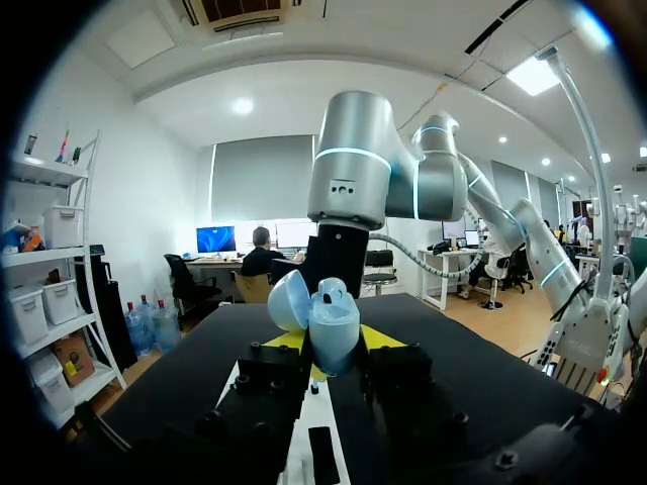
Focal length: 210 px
distance camera the spot at x=193, y=335
Measure in centimetres.
Answer:
41 cm
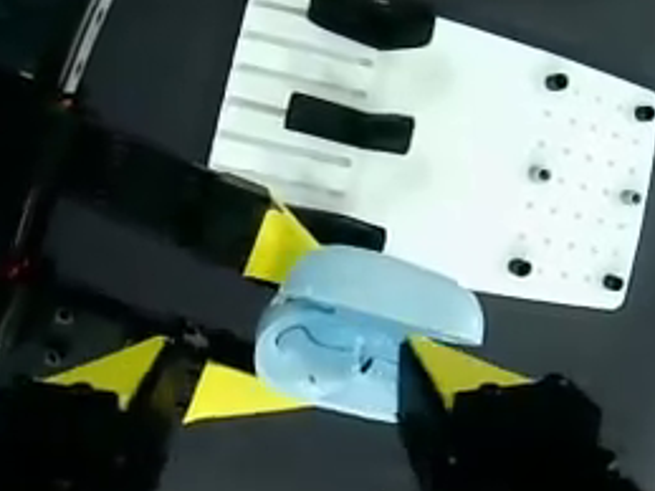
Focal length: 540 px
distance camera the case seen at x=362, y=322
Measure in centimetres.
Answer:
12 cm
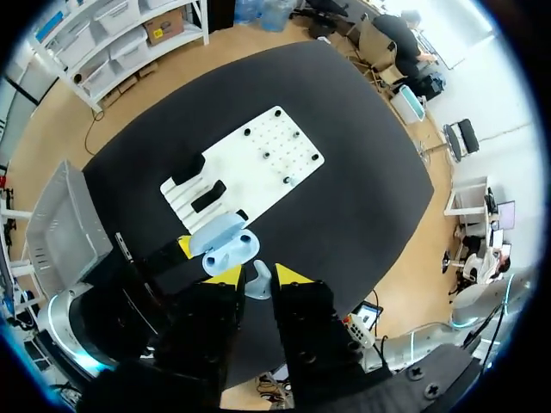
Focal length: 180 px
distance camera the spot at x=240, y=236
Measure in centimetres.
Answer:
14 cm
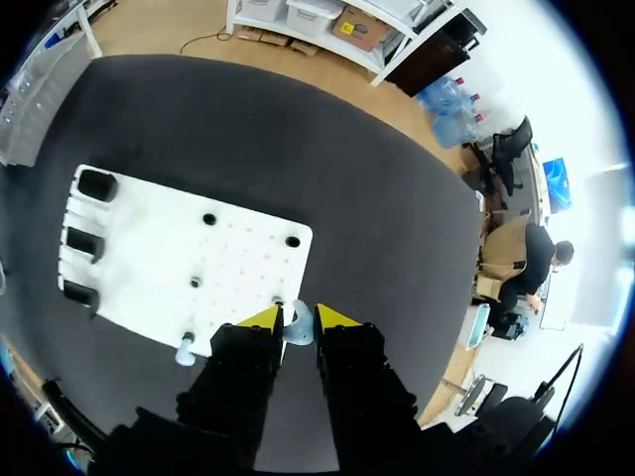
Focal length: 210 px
distance camera the spot at x=369, y=160
Measure in centimetres.
Answer:
24 cm
